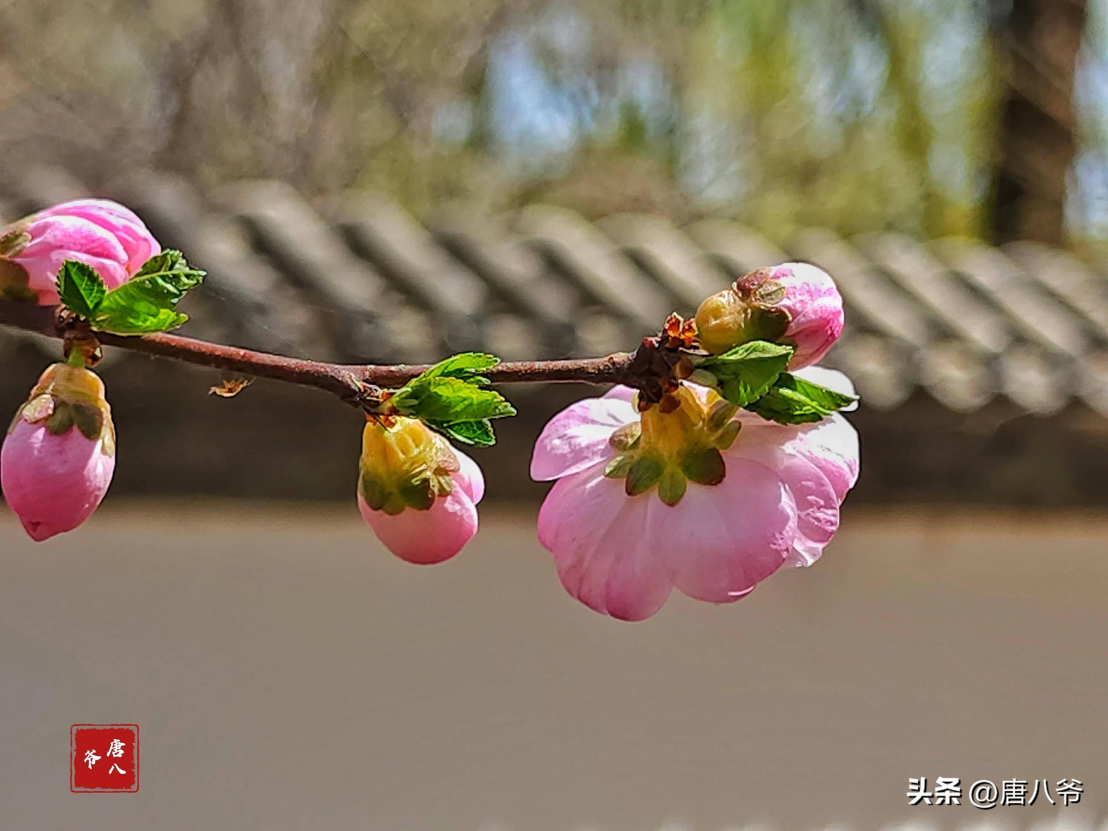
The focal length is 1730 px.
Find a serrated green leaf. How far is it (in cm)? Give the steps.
Position in the image: (450, 401)
Edges: (394, 396), (514, 408)
Size in the image = √((514 - 394)² + (408 - 396)²) = 121 px
Actual size ≈ 1.1 cm
Distance = focal length × actual size / size in the image = 1730 × 1.1 / 121 = 15.7 cm
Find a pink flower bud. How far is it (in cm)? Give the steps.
Position in the image: (417, 491)
Edges: (374, 420), (451, 556)
Size in the image = √((451 - 374)² + (556 - 420)²) = 156 px
Actual size ≈ 1.5 cm
Distance = focal length × actual size / size in the image = 1730 × 1.5 / 156 = 16.6 cm
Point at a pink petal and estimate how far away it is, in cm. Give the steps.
Position in the image: (604, 545)
Edges: (562, 479), (648, 616)
Size in the image = √((648 - 562)² + (616 - 479)²) = 162 px
Actual size ≈ 1.5 cm
Distance = focal length × actual size / size in the image = 1730 × 1.5 / 162 = 16.0 cm
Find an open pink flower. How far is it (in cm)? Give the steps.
Position in the image: (693, 500)
Edges: (540, 515), (857, 476)
Size in the image = √((857 - 540)² + (515 - 476)²) = 319 px
Actual size ≈ 2.9 cm
Distance = focal length × actual size / size in the image = 1730 × 2.9 / 319 = 15.7 cm
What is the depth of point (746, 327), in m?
0.151
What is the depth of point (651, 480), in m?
0.160
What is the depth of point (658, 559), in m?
0.158
